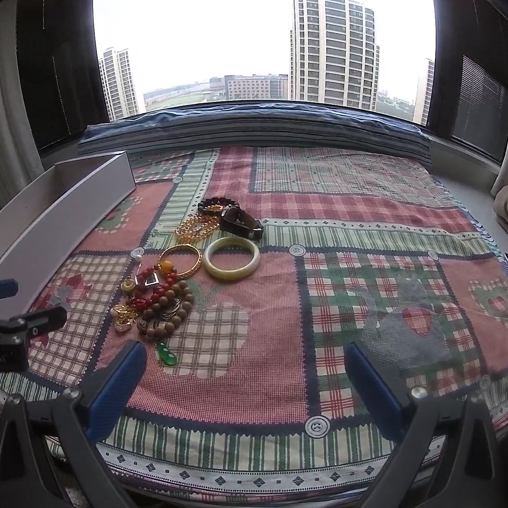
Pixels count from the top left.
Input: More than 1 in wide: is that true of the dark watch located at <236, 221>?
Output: Yes
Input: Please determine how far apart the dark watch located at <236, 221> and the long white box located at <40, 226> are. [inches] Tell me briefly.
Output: 13.1 in or so.
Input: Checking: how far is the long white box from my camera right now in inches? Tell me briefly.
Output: Estimated at 11.1 in.
